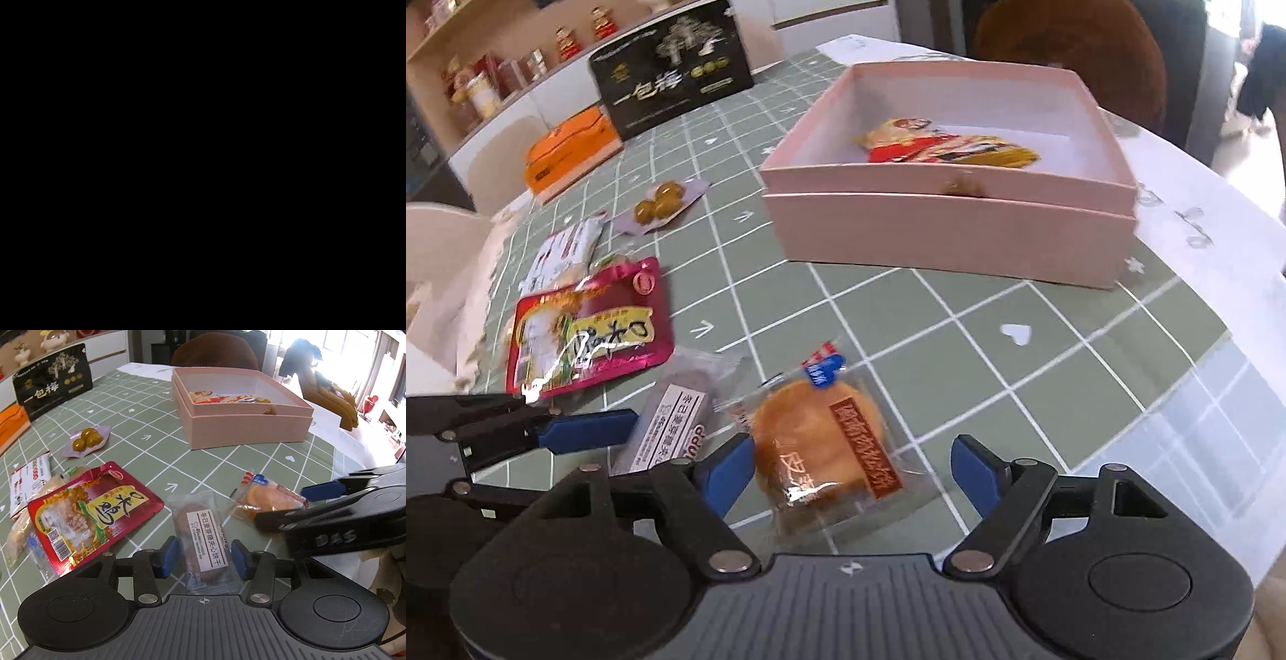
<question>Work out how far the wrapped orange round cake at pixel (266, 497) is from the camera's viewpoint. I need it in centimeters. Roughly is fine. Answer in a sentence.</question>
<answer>By my estimate, the wrapped orange round cake at pixel (266, 497) is 18 centimetres from the camera.</answer>
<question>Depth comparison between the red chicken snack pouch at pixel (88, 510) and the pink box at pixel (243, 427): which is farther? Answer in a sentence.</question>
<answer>From the camera's viewpoint, the farther of the red chicken snack pouch at pixel (88, 510) and the pink box at pixel (243, 427) is the pink box.</answer>
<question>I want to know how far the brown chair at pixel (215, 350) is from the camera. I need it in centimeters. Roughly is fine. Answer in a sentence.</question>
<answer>The brown chair at pixel (215, 350) is at a depth of 80 centimetres.</answer>
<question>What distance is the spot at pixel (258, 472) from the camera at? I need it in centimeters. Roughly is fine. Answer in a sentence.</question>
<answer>Along the camera's viewing axis, the spot at pixel (258, 472) is 23 centimetres out.</answer>
